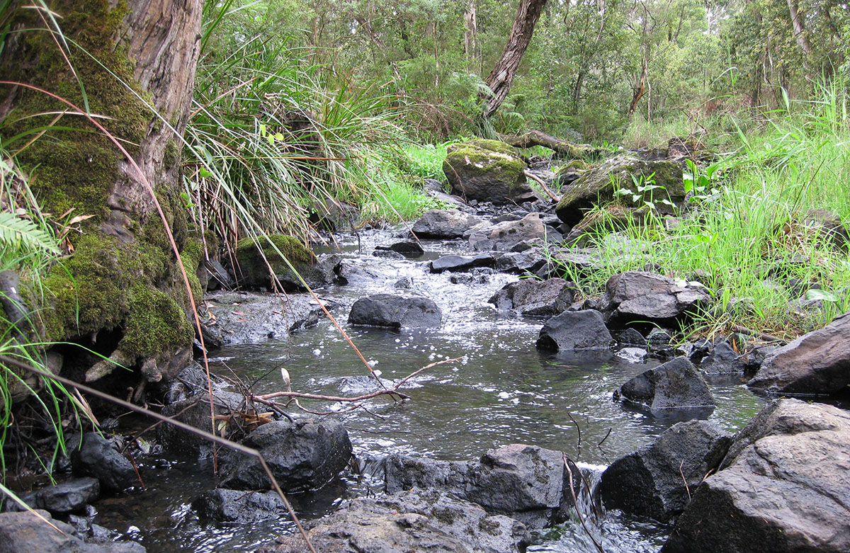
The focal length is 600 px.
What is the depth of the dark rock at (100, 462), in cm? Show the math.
Edges: (78, 447), (132, 486)
Real span ≈ 22.3 cm
Span in pixels = sqrt((132 - 78)^2 + (486 - 447)^2) = 67 px
Distance from the camera = focal length * real span / span in pixels = 600 * 22.3 / 67 = 199.7 cm
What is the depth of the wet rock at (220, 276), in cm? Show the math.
Edges: (210, 258), (210, 290)
Real span ≈ 24.3 cm
Span in pixels = 290 - 258 = 32 px
Distance from the camera = focal length * real span / span in pixels = 600 * 24.3 / 32 = 455.6 cm
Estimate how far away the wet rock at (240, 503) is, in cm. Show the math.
Edges: (191, 504), (285, 508)
Real span ≈ 30.1 cm
Span in pixels = sqrt((285 - 191)^2 + (508 - 504)^2) = 94 px
Distance from the camera = focal length * real span / span in pixels = 600 * 30.1 / 94 = 192.1 cm
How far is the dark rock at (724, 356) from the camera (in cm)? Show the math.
Edges: (698, 365), (743, 365)
Real span ≈ 25.2 cm
Span in pixels = 743 - 698 = 45 px
Distance from the camera = focal length * real span / span in pixels = 600 * 25.2 / 45 = 336.0 cm
